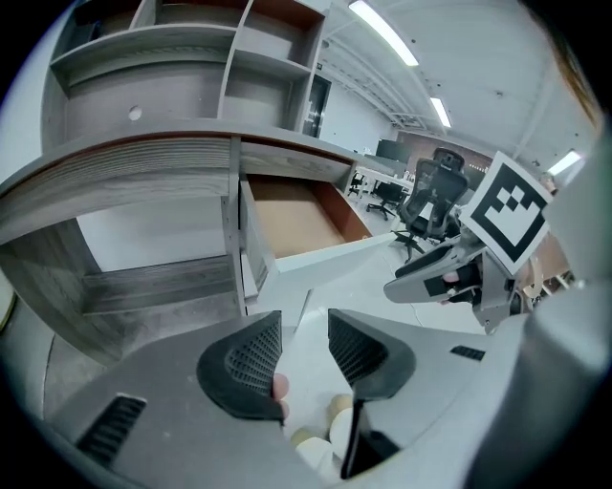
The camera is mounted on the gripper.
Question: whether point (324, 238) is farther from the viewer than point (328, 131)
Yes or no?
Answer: No.

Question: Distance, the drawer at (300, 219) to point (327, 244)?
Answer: About 68 mm.

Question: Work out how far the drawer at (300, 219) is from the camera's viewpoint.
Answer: About 263 mm.

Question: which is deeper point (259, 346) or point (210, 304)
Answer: Point (210, 304).

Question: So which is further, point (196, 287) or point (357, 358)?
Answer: Point (196, 287).

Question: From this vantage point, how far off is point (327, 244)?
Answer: About 252 mm.

